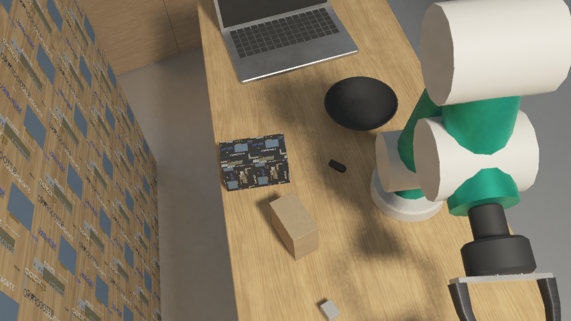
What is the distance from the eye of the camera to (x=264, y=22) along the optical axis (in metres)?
1.268

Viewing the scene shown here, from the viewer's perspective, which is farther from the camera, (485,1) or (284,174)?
(284,174)

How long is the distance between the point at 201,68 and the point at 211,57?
1190 millimetres

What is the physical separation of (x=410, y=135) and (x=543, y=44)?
27.4cm

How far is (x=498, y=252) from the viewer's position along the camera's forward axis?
53.2 centimetres

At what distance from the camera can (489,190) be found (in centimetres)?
55.5

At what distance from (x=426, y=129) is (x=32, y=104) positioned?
2.519ft

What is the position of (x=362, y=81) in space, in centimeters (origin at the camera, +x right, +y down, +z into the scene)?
(17.4, -18.0, 108.9)

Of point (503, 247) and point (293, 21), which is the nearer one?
point (503, 247)

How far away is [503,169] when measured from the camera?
0.566 m

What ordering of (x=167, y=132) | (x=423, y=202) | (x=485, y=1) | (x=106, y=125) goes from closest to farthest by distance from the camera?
(x=485, y=1) < (x=423, y=202) < (x=106, y=125) < (x=167, y=132)

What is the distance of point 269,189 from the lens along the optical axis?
3.155 feet

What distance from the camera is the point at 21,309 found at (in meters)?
0.769

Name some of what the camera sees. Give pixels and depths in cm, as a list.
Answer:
- bowl (361,103): 108.1 cm
- box (294,225): 81.9 cm
- block (330,310): 78.5 cm
- plug (337,166): 96.6 cm

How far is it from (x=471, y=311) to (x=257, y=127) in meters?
0.648

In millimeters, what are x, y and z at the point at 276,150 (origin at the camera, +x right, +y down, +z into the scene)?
(-18, -19, 919)

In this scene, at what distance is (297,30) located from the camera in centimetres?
123.8

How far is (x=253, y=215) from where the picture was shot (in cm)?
92.8
